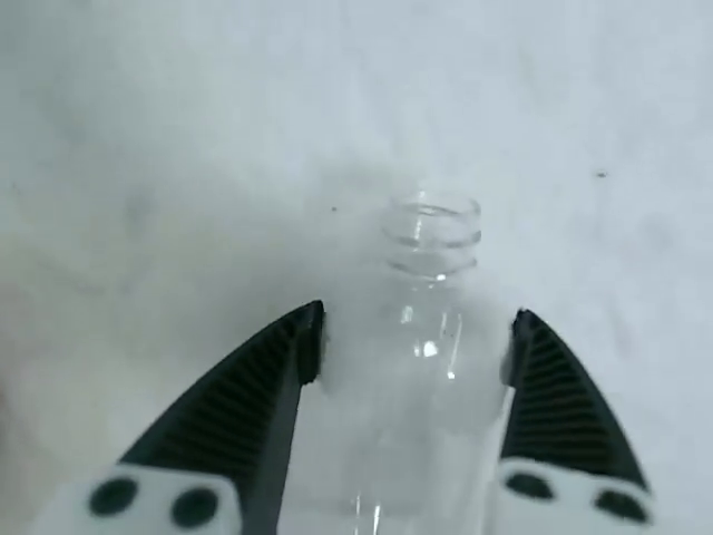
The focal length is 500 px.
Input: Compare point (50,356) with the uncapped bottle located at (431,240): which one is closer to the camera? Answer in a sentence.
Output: Point (50,356) and the uncapped bottle located at (431,240) differ in depth, and the closer of them is the uncapped bottle located at (431,240).
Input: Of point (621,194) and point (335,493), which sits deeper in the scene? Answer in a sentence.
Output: Between point (621,194) and point (335,493), the one lying at greater depth is point (335,493).
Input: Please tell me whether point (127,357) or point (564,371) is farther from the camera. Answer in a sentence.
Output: Measured from the camera, the farther of point (127,357) and point (564,371) is point (127,357).
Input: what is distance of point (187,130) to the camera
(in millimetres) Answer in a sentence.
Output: Relative to the camera, point (187,130) sits at a depth of 127mm.
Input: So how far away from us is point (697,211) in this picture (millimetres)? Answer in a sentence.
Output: The range from the camera to point (697,211) is 123mm.
